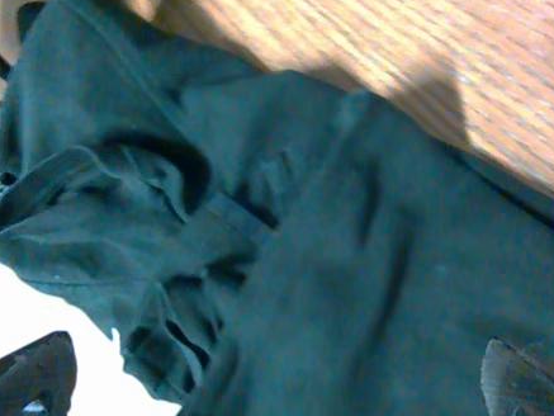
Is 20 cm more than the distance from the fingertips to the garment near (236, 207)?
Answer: yes
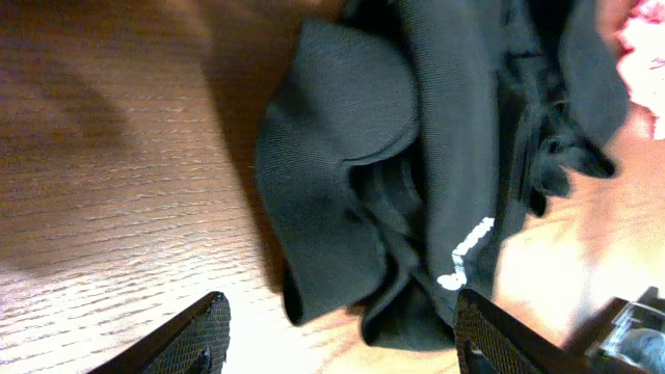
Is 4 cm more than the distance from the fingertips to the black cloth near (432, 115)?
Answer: no
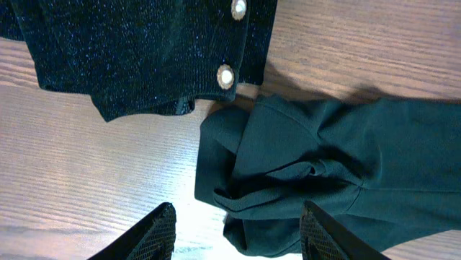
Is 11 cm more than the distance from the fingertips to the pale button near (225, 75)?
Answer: no
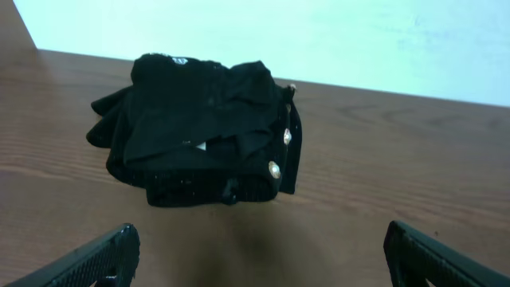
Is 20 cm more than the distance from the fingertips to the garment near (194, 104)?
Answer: no
